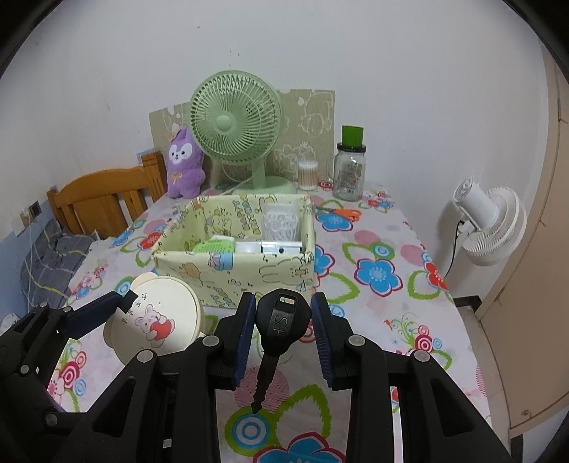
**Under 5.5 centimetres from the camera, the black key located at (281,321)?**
no

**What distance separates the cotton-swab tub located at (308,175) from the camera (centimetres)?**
56.7 centimetres

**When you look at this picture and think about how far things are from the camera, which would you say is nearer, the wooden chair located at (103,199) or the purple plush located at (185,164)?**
the purple plush

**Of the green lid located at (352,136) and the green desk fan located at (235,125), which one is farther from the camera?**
the green lid

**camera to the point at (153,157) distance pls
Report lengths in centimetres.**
59.1 centimetres

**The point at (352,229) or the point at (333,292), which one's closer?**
the point at (333,292)

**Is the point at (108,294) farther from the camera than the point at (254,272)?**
no

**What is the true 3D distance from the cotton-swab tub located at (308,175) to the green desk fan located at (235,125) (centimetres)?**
25.5 centimetres

